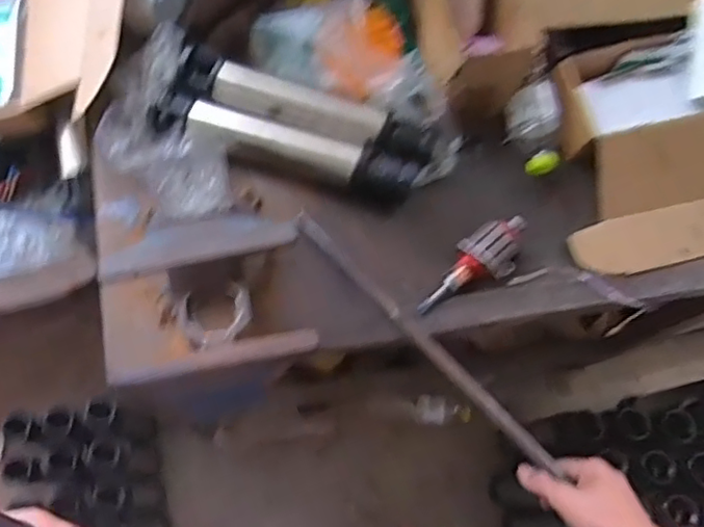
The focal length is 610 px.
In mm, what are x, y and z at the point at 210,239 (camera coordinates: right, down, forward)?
(-153, -25, 624)

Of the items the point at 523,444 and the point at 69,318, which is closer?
the point at 523,444

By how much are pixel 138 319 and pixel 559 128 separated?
62.6 cm

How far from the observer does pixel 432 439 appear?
57.26 inches

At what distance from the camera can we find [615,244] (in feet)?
2.860

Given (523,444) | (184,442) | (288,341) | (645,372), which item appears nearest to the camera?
(288,341)

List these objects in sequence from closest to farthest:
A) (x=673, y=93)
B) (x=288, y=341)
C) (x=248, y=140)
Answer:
(x=288, y=341), (x=248, y=140), (x=673, y=93)

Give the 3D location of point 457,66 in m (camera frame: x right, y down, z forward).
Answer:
(0.123, -0.247, 0.784)

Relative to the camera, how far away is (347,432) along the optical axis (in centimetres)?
142.0

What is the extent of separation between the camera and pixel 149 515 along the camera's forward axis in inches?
50.00

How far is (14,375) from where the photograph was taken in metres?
1.352

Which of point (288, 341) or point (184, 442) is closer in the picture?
point (288, 341)

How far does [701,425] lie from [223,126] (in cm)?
99.7

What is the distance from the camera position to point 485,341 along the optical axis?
139.6 cm

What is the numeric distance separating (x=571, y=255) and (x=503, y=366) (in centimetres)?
57.9

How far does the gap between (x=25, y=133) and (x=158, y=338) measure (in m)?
0.395

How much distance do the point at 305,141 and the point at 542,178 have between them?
330mm

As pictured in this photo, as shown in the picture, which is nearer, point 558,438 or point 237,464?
point 558,438

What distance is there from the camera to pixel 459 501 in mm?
1444

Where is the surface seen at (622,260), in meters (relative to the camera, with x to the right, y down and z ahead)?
(0.342, -0.005, 0.862)

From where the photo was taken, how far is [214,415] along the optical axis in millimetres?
1369

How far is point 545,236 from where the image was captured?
868 mm

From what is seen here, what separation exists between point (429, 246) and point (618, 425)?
56.9 cm
